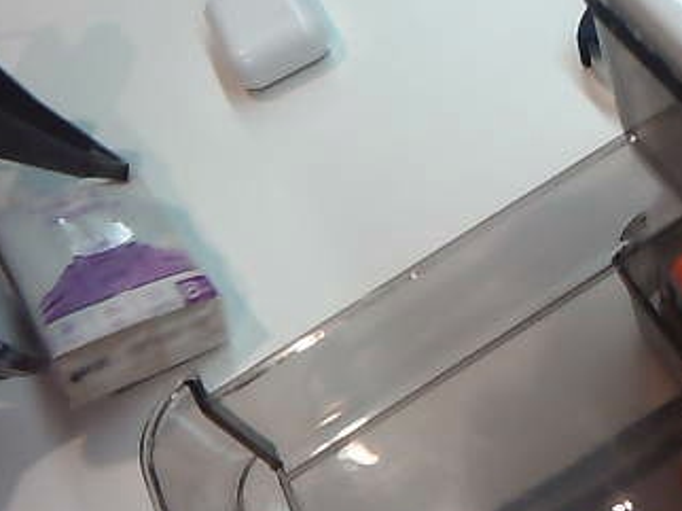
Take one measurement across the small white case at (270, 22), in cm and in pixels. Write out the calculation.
True size ≈ 4.2 cm
Edges: (223, 46), (316, 0)
Size in pixels = sqrt((316 - 223)^2 + (46 - 0)^2) = 104 px
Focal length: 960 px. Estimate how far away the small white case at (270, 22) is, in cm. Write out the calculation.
Depth = focal length * true size / size in pixels = 960 * 4.2 / 104 = 38.8 cm
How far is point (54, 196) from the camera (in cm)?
35.1
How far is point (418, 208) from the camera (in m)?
0.346
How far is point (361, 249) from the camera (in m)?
0.343
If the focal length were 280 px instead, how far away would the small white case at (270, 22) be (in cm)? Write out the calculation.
Depth = focal length * true size / size in pixels = 280 * 4.2 / 104 = 11.3 cm
